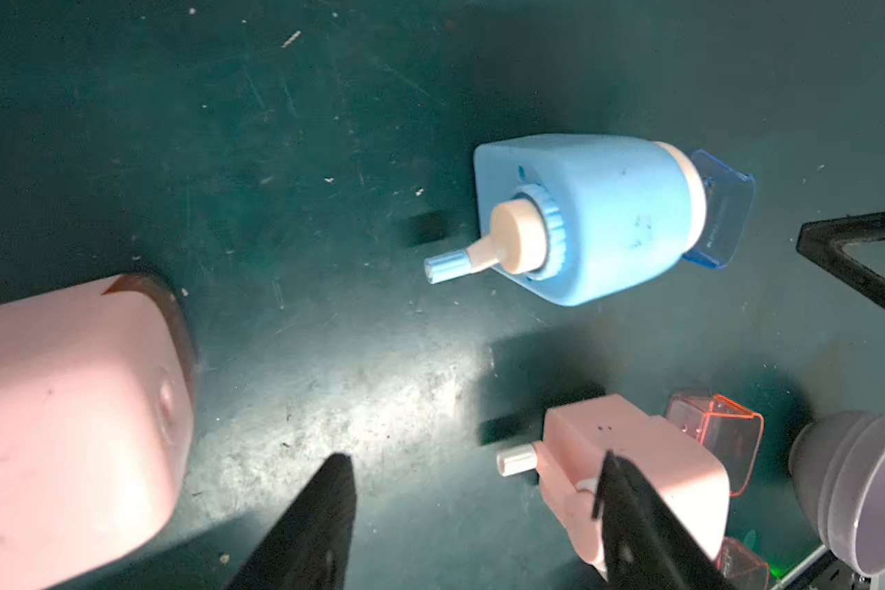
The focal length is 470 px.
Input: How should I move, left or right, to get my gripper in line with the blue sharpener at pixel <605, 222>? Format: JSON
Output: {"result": "right"}
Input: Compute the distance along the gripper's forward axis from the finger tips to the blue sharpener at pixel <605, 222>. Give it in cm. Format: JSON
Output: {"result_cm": 8.0}
